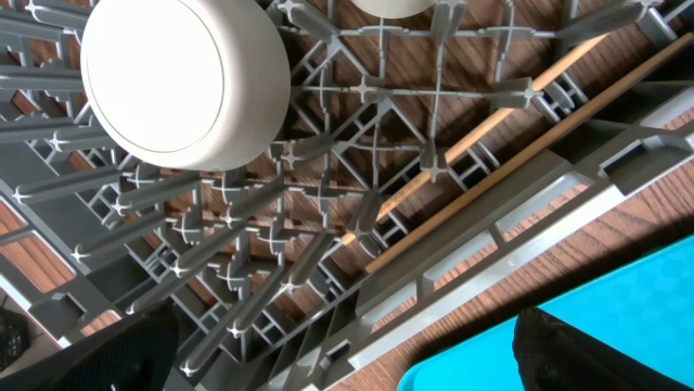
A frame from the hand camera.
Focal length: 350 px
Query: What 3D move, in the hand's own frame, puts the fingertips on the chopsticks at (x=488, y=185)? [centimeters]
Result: Right by 10 centimeters; down by 3 centimeters; forward by 15 centimeters
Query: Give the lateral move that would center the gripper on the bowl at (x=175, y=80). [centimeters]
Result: Left by 9 centimeters
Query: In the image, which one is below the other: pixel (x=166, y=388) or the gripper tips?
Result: Pixel (x=166, y=388)
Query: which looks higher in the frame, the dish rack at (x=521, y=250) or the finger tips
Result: The dish rack at (x=521, y=250)
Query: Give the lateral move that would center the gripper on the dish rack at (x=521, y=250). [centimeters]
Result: Right by 8 centimeters
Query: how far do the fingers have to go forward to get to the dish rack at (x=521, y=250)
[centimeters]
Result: 7 centimeters
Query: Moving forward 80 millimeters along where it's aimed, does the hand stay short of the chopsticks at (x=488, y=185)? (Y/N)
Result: Y
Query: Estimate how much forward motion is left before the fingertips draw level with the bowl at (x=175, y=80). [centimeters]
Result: 12 centimeters
